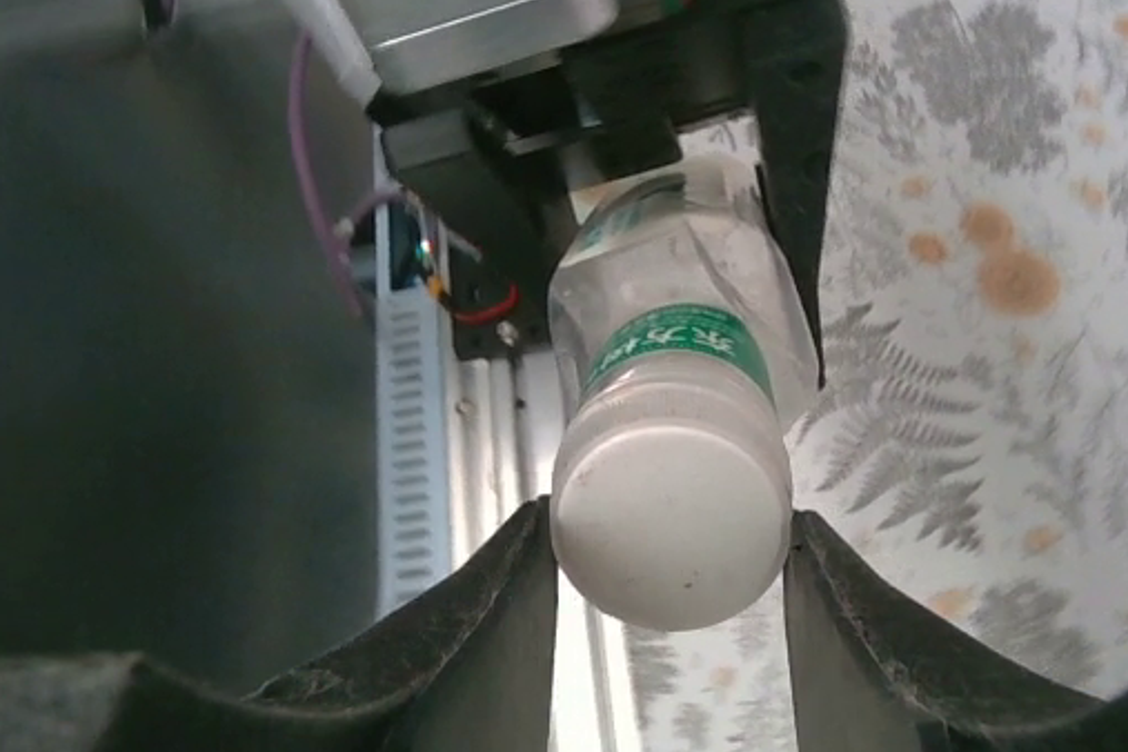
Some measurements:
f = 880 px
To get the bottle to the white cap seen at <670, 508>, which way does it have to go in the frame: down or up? Down
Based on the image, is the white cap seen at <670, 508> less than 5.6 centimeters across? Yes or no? Yes
